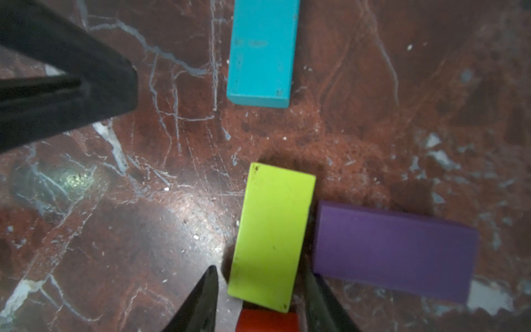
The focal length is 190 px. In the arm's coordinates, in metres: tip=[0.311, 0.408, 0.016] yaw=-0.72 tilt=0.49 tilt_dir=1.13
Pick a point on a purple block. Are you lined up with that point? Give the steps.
Purple block: pixel (393, 250)
Spot straight below the gripper: (260, 273)
Gap right in the picture ~ 0.057 m
Gap up in the picture ~ 0.018 m
Picture right, in the arm's axes = (cos(yaw), sin(yaw)) = (cos(-0.72), sin(-0.72)) = (0.752, -0.659)
Picture up, in the arm's axes = (-sin(yaw), cos(yaw)) = (0.659, 0.752)
Move = gap right * picture right + gap up * picture up = 0.057 * (0.752, -0.659) + 0.018 * (0.659, 0.752) = (0.055, -0.024) m
Target = tip + move = (0.311, 0.408) + (0.055, -0.024) = (0.366, 0.384) m
Length of the move = sqrt(0.055**2 + (-0.024)**2) = 0.060 m
Lined up (within 0.02 m)? 0.060 >= 0.02, so no
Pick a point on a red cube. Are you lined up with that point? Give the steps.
Red cube: pixel (267, 320)
Spot straight below the gripper: (260, 273)
Gap right in the picture ~ 0.004 m
Gap up in the picture ~ -0.021 m
Picture right, in the arm's axes = (cos(yaw), sin(yaw)) = (cos(-0.72), sin(-0.72)) = (0.752, -0.659)
Picture up, in the arm's axes = (-sin(yaw), cos(yaw)) = (0.659, 0.752)
Move = gap right * picture right + gap up * picture up = 0.004 * (0.752, -0.659) + (-0.021) * (0.659, 0.752) = (-0.011, -0.018) m
Target = tip + move = (0.311, 0.408) + (-0.011, -0.018) = (0.300, 0.390) m
Length of the move = sqrt((-0.011)**2 + (-0.018)**2) = 0.021 m
Lined up (within 0.02 m)? 0.021 >= 0.02, so no
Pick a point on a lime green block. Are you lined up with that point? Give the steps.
Lime green block: pixel (272, 230)
Spot straight below the gripper: (260, 273)
Gap right in the picture ~ 0.007 m
Gap up in the picture ~ 0.024 m
Picture right, in the arm's axes = (cos(yaw), sin(yaw)) = (cos(-0.72), sin(-0.72)) = (0.752, -0.659)
Picture up, in the arm's axes = (-sin(yaw), cos(yaw)) = (0.659, 0.752)
Move = gap right * picture right + gap up * picture up = 0.007 * (0.752, -0.659) + 0.024 * (0.659, 0.752) = (0.021, 0.013) m
Target = tip + move = (0.311, 0.408) + (0.021, 0.013) = (0.332, 0.421) m
Length of the move = sqrt(0.021**2 + 0.013**2) = 0.025 m
Lined up (within 0.02 m)? 0.025 >= 0.02, so no
